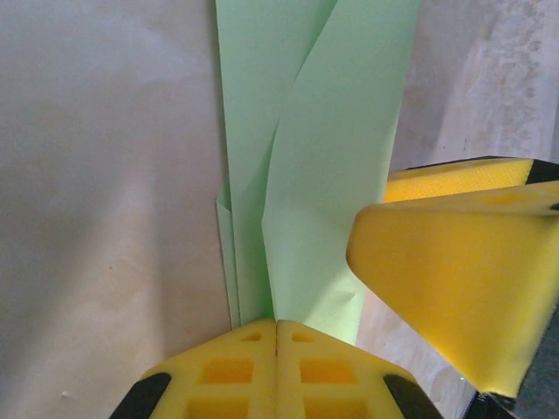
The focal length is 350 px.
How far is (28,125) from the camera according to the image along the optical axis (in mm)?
52

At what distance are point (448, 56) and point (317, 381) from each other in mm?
157

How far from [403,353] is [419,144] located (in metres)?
0.105

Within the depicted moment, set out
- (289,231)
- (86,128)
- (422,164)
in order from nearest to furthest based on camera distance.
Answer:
1. (86,128)
2. (289,231)
3. (422,164)

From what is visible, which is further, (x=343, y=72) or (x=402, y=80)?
(x=402, y=80)

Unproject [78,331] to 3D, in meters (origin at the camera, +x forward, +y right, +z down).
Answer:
(0.062, -0.035, 0.022)

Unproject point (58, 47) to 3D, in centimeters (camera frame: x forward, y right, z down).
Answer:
(5.3, -3.4, -2.6)

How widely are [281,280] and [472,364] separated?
48 millimetres

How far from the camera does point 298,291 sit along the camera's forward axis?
97mm

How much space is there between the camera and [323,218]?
99mm

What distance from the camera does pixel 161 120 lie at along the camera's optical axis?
6.7 cm

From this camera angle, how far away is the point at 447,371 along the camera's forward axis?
0.236 meters

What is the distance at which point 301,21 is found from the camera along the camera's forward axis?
8.8cm

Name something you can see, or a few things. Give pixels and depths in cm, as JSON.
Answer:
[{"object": "paper", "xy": [332, 175], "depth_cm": 9.9}]

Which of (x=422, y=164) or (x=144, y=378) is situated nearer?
(x=144, y=378)

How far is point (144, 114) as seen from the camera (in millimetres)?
64

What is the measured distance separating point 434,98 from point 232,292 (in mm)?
130

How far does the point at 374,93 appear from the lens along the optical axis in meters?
0.107
